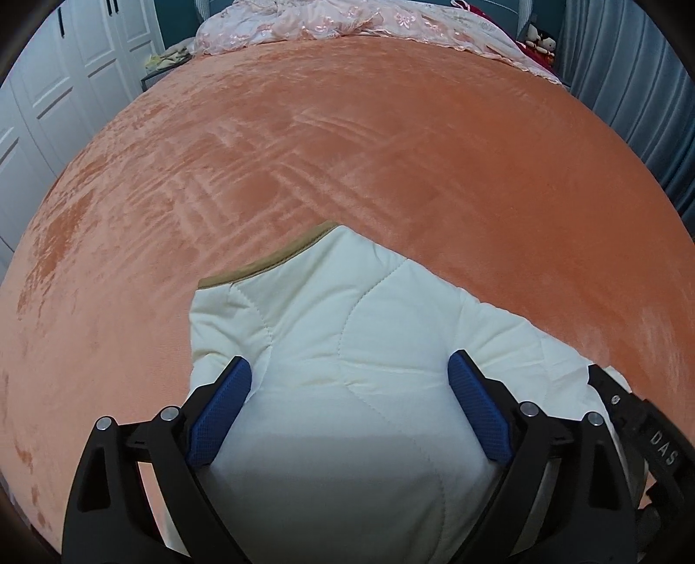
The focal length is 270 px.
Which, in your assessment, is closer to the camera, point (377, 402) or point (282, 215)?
point (377, 402)

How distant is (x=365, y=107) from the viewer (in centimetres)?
30.1

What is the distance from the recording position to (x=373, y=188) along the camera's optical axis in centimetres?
21.3

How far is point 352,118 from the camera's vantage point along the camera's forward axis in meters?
0.28

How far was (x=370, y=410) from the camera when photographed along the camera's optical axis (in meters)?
0.11

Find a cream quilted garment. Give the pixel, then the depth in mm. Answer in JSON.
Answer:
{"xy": [347, 347], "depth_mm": 126}

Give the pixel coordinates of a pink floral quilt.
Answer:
(339,19)

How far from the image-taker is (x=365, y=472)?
0.09 m

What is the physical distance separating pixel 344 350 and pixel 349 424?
0.119ft

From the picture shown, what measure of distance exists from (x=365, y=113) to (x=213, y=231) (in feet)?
0.78

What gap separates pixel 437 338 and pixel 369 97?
0.35 m

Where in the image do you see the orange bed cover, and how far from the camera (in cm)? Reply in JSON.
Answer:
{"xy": [347, 152], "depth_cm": 24.2}

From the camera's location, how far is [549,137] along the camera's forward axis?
0.31 meters

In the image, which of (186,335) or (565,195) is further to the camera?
(565,195)

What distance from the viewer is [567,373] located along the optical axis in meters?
0.11

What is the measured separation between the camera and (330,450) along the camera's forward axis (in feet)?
0.31

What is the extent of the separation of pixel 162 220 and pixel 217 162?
0.294ft

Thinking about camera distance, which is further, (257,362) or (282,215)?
(282,215)

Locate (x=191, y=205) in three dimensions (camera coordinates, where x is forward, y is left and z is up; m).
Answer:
(0.214, 0.146, 0.072)

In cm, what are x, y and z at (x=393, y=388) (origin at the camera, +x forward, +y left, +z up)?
(11.4, -2.1, -4.9)
